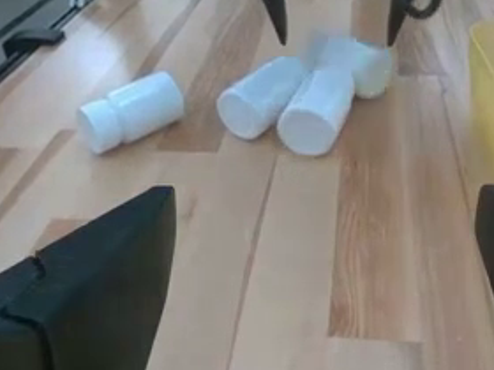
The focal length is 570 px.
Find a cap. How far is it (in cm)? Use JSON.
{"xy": [101, 125], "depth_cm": 39.6}
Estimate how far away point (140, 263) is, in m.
0.09
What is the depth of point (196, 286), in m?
0.30
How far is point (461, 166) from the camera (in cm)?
37.2
